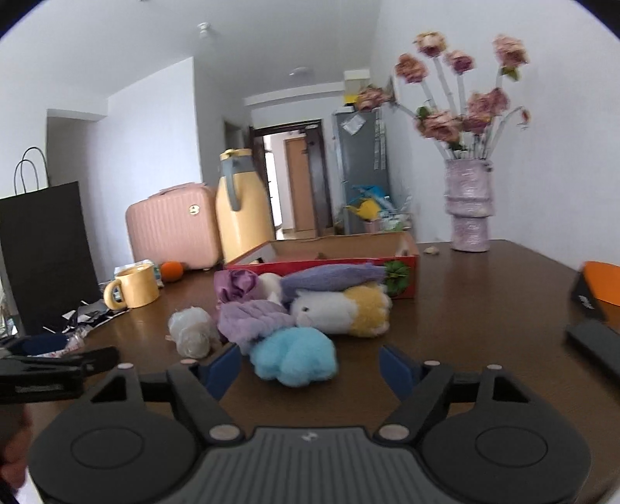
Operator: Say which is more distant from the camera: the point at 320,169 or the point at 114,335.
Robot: The point at 320,169.
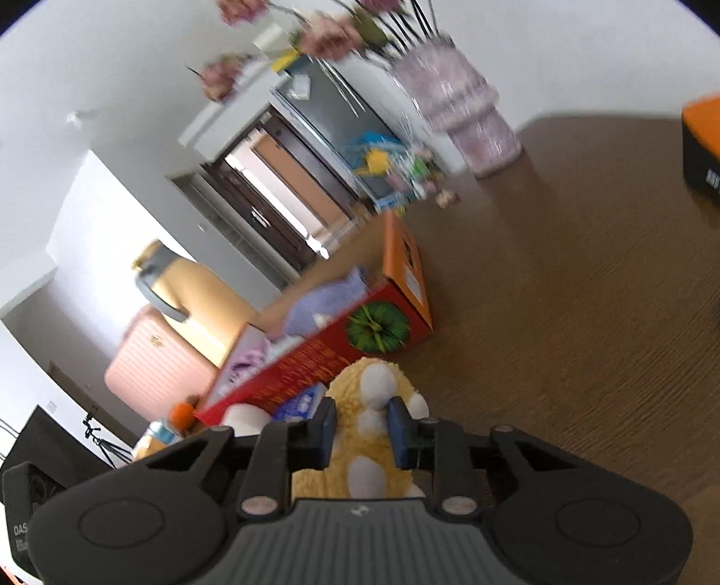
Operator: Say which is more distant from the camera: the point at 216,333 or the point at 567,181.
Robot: The point at 216,333.
